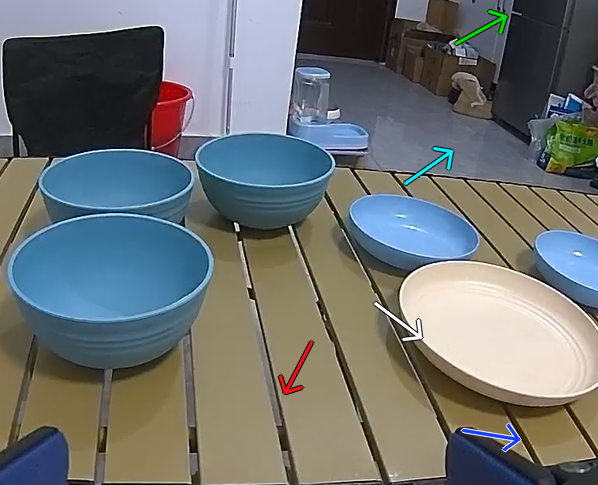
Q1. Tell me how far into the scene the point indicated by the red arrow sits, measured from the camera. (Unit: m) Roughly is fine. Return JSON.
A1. {"value_m": 0.4}

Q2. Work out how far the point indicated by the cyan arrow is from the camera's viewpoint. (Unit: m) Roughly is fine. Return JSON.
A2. {"value_m": 2.6}

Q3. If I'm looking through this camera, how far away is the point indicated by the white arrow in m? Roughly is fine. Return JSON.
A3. {"value_m": 0.4}

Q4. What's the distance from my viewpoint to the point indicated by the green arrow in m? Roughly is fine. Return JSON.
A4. {"value_m": 3.5}

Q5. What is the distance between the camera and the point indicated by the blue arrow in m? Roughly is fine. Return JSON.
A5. {"value_m": 0.4}

